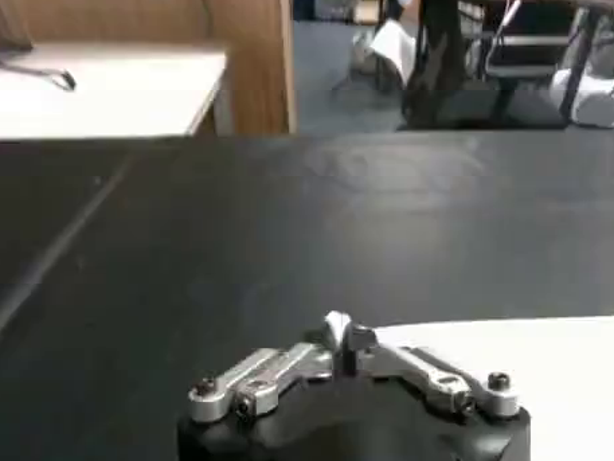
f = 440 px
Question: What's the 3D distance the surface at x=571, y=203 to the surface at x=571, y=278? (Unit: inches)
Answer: 4.5 inches

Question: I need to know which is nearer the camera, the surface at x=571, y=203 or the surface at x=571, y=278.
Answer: The surface at x=571, y=278

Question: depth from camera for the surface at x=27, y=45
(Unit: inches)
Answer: 41.0 inches

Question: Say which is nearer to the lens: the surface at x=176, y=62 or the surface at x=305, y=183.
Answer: The surface at x=305, y=183

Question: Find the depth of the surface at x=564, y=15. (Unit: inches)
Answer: 143.9 inches

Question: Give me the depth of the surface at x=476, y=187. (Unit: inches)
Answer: 16.4 inches

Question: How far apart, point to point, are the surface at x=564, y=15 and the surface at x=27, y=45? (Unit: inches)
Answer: 161.1 inches

